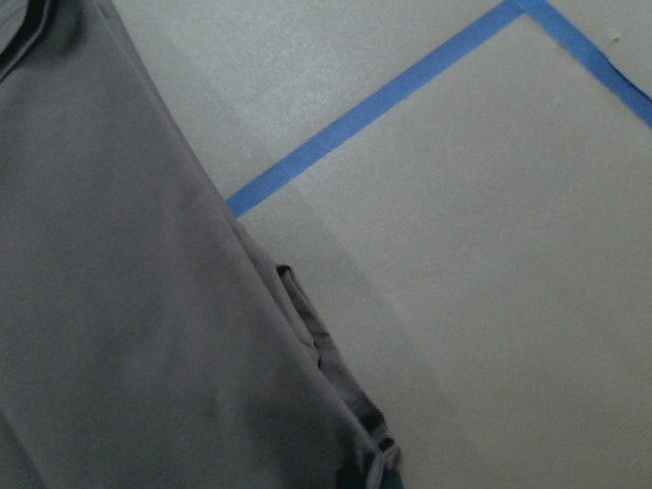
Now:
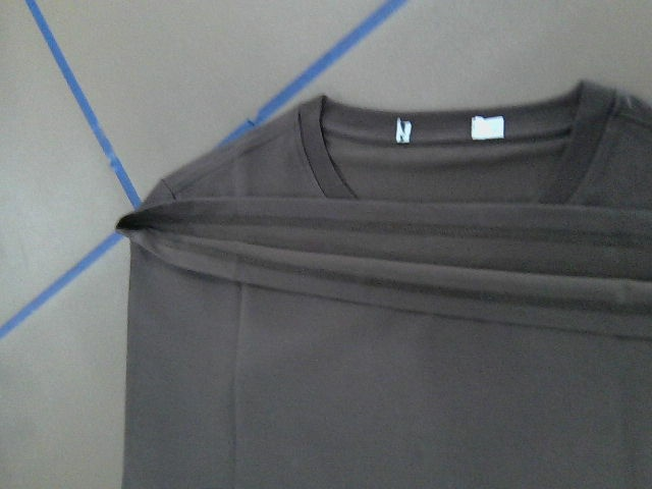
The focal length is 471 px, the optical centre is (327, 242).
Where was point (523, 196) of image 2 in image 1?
out of view
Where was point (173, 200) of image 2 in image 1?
out of view
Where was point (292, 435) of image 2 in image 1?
out of view
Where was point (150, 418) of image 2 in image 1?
out of view
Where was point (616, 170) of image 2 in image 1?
out of view
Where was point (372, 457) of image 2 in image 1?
out of view
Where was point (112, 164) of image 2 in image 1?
out of view
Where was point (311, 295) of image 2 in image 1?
out of view
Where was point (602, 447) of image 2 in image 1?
out of view
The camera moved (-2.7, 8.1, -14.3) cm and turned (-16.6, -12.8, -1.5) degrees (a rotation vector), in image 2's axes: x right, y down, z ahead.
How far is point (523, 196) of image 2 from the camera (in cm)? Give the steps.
In image 1: out of view, so can't triangulate
Depth by eye ≈ 29.7 cm
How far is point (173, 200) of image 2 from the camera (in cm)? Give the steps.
In image 1: out of view, so can't triangulate
Depth by eye ≈ 38.7 cm
